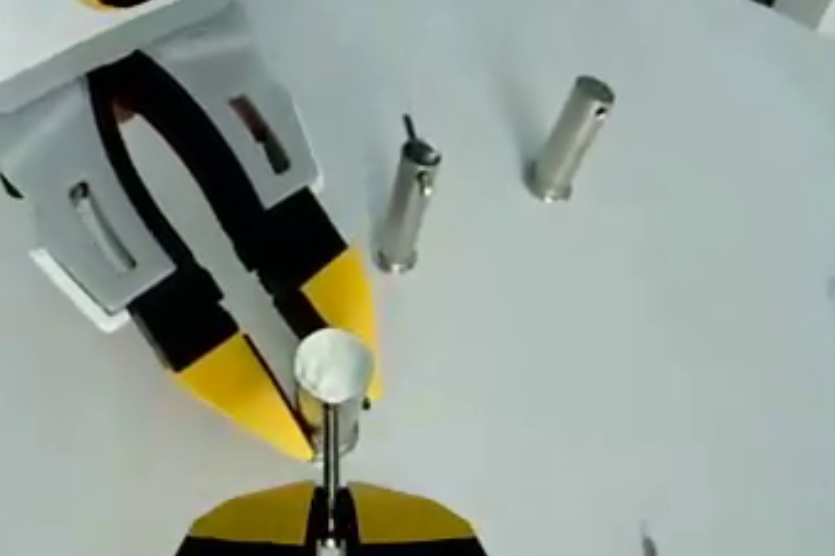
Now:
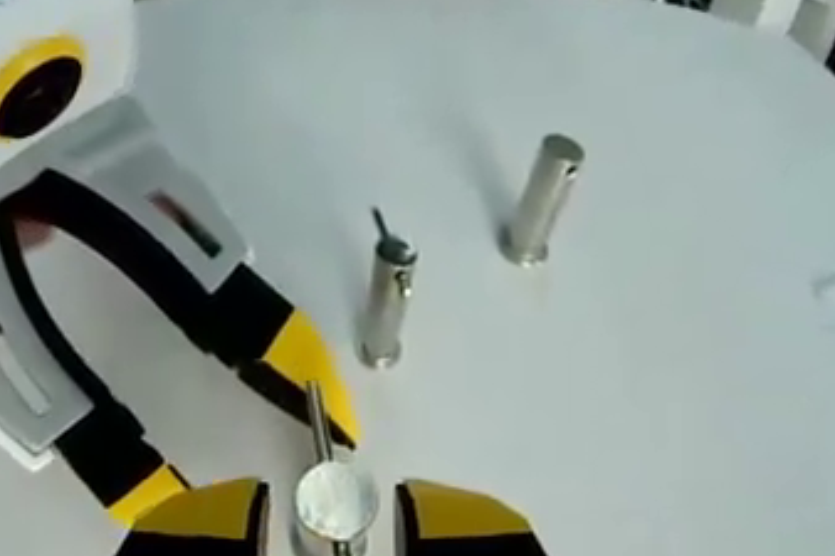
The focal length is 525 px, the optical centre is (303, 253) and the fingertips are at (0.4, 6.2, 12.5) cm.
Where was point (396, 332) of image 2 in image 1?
[413, 239]
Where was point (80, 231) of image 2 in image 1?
[157, 120]
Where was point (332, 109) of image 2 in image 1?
[381, 33]
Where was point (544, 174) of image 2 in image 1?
[574, 113]
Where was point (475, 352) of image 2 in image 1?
[488, 272]
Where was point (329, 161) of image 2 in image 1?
[372, 79]
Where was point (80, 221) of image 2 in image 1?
[159, 110]
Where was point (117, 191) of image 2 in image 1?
[199, 87]
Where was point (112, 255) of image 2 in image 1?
[183, 152]
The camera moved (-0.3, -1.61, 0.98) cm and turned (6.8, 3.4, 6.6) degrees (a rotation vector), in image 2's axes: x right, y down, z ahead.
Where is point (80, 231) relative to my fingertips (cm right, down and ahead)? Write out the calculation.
In image 1: (157, 120)
Lens distortion: too large to triangulate
Depth by eye ≈ 14.4 cm
Right of the camera ≈ -6.5 cm
Down from the camera ≈ -0.7 cm
Offset = (right, down, depth) − fingertips = (-6.5, -0.7, 14.4) − (0.4, 6.2, 12.5) = (-6.9, -6.9, 1.9) cm
Between the fingers? no
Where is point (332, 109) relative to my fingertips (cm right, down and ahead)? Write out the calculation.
In image 1: (381, 33)
Lens distortion: too large to triangulate
Depth by eye ≈ 32.4 cm
Right of the camera ≈ 1.8 cm
Down from the camera ≈ -9.1 cm
Offset = (right, down, depth) − fingertips = (1.8, -9.1, 32.4) − (0.4, 6.2, 12.5) = (1.4, -15.3, 19.9) cm
Between the fingers? no
